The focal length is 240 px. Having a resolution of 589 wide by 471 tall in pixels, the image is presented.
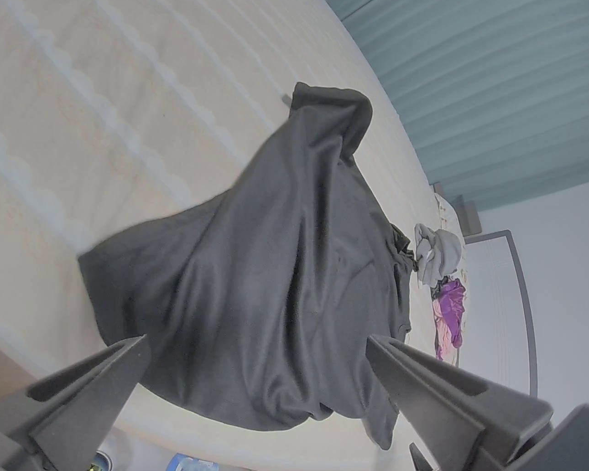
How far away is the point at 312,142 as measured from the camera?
12.13 inches

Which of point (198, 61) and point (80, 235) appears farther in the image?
point (198, 61)

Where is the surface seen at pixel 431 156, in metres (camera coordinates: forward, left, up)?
(1.553, -0.998, 0.555)

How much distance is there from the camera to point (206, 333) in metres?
0.15

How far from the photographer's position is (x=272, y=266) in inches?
8.31

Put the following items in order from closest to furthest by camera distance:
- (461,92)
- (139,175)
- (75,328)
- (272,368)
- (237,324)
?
(75,328), (139,175), (237,324), (272,368), (461,92)

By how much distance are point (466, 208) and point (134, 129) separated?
7.039ft

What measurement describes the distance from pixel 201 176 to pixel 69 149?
10.3 cm

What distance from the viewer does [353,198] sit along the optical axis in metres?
0.38

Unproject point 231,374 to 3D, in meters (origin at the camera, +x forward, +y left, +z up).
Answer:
(0.161, 0.045, -0.107)

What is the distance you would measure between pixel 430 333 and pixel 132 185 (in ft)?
2.87

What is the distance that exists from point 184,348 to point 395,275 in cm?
44.2

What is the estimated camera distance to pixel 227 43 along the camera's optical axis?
0.24 metres

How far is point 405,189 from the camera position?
2.413ft

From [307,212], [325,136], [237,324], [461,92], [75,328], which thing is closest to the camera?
[75,328]

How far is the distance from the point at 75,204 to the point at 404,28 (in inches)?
66.11

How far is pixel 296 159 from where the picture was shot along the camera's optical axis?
26.7 centimetres

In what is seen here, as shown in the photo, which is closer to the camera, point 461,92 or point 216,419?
point 216,419

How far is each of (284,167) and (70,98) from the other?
20.6 centimetres

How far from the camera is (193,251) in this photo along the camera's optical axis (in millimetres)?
154

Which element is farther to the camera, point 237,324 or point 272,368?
point 272,368

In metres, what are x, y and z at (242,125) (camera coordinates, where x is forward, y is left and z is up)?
(0.230, 0.052, 0.116)

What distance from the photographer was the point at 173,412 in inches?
5.03
